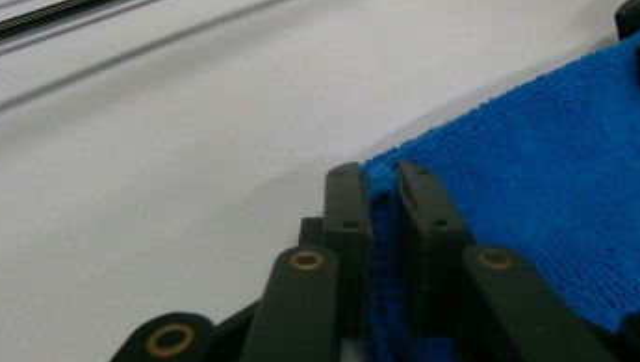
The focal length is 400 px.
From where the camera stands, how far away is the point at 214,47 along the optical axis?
5.37 inches

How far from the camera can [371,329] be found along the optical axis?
82 mm

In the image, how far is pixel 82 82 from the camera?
0.125m

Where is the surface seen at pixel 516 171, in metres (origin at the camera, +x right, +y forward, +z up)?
(0.051, 0.101, 0.002)

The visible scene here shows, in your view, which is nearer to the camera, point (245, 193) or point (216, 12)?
point (245, 193)

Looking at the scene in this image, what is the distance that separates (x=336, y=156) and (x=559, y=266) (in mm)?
66

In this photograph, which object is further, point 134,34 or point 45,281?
point 134,34

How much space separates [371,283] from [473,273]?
2.8 cm

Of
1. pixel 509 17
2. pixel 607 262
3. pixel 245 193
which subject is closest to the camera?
pixel 607 262

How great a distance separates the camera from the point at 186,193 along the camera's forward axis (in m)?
0.114

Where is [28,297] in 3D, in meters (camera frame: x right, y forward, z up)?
(-0.069, 0.099, -0.028)

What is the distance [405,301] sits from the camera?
0.267 feet

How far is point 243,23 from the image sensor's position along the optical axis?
14.2cm

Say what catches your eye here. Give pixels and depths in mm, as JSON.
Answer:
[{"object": "cloth", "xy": [576, 182], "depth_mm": 101}]

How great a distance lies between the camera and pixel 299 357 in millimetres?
50

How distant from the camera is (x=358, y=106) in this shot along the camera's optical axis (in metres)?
0.132

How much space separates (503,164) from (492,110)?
1.5 cm

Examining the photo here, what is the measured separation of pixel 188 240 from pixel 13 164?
0.053 metres
